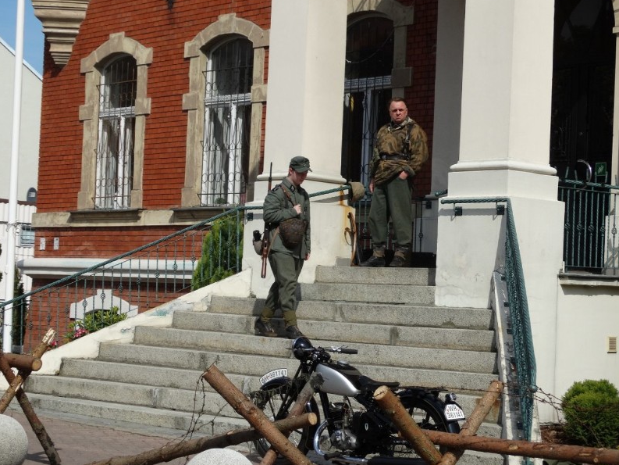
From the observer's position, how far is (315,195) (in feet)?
39.3

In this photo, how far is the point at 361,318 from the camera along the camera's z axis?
1034cm

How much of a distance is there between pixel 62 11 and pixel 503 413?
12.4m

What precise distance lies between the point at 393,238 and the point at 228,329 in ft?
6.69

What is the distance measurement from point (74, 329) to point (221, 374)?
931cm

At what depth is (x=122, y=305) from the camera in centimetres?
1650

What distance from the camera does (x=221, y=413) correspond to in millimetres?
9722

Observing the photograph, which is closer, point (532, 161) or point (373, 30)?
point (532, 161)

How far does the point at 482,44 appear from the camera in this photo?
10268mm

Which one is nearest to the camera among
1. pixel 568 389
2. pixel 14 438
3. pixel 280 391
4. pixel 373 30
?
pixel 14 438

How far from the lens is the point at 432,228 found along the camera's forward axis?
13.2 m

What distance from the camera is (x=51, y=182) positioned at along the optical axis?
18296 millimetres

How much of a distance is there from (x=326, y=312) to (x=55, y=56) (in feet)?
31.6

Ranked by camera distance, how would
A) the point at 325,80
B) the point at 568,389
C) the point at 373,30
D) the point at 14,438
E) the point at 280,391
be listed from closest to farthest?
the point at 14,438 → the point at 280,391 → the point at 568,389 → the point at 325,80 → the point at 373,30

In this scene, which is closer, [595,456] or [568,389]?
[595,456]

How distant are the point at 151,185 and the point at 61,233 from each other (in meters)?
2.20

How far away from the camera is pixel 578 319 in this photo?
9.91 metres

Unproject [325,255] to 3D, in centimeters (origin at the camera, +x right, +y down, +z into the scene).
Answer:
(18, 25, 1190)

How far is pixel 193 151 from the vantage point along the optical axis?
16.3 meters

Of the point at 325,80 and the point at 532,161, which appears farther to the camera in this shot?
the point at 325,80

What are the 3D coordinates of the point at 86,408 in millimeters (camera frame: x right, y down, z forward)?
(-2203, 1733, 10418)

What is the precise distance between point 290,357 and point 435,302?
1.50 m

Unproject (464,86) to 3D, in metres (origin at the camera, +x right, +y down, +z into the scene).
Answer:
(1.51, -1.43, 10.37)
